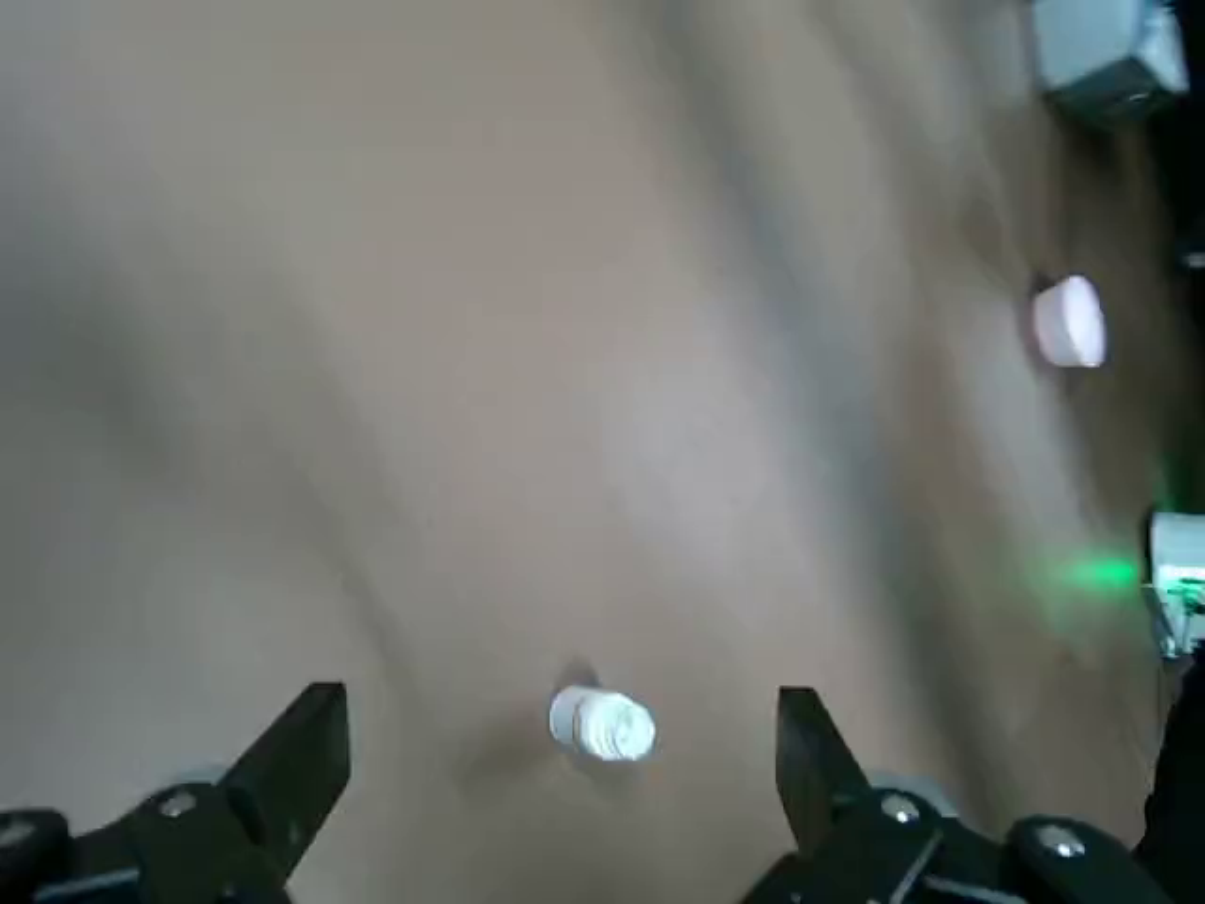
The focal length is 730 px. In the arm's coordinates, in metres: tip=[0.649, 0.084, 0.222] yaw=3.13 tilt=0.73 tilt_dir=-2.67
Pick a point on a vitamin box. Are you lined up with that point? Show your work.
Vitamin box: at (603, 726)
Spot straight below the gripper: (289, 645)
Offset right in the image ≈ 0.146 m
Offset up in the image ≈ -0.043 m
Image right, in the arm's axes = (cos(yaw), sin(yaw)) = (cos(3.13), sin(3.13)) = (-1.000, 0.012)
Image up, in the arm's axes = (-sin(yaw), cos(yaw)) = (-0.012, -1.000)
Move = offset right · image right + offset up · image up = 0.146 · (-1.000, 0.012) + (-0.043) · (-0.012, -1.000) = (-0.145, 0.045) m
Target = tip + move = (0.649, 0.084) + (-0.145, 0.045) = (0.504, 0.129) m
Length of the move = √((-0.145)² + 0.045²) = 0.152 m
Lined up (within 0.02 m)? 0.152 ≥ 0.02, so no
